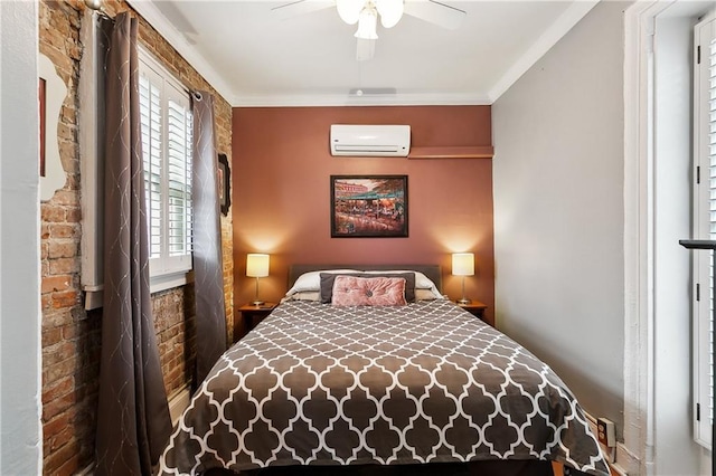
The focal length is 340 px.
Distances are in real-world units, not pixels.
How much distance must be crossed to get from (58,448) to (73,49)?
1753 mm

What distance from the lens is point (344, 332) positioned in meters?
2.08

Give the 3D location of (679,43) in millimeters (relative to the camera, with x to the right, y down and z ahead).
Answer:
(1515, -919, 1620)

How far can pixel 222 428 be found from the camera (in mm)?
1411

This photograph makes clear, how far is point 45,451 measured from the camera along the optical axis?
1410mm

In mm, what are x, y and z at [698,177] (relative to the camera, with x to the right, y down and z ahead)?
(1560, -279, 1575)

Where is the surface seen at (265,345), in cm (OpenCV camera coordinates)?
(-49, 58, 183)

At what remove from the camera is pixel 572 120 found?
2.21 metres

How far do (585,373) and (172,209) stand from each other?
2880 mm

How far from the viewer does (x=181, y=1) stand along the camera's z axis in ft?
6.85

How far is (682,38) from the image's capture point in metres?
1.62

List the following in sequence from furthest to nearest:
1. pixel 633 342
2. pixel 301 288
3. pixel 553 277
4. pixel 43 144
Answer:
1. pixel 301 288
2. pixel 553 277
3. pixel 633 342
4. pixel 43 144

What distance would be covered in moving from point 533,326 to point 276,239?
2.48m

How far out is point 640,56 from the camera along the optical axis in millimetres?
1657

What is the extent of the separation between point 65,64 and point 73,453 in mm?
1736

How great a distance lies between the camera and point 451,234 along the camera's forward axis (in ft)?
11.8

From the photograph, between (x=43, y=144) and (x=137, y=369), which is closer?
(x=43, y=144)

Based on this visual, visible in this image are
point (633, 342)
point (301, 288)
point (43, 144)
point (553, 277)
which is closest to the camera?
point (43, 144)

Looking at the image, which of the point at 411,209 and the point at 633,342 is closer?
the point at 633,342

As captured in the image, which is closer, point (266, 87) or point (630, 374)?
point (630, 374)

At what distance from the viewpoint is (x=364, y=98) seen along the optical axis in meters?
3.49

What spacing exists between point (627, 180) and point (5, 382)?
227 centimetres

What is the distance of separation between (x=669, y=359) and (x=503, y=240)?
1.81 m
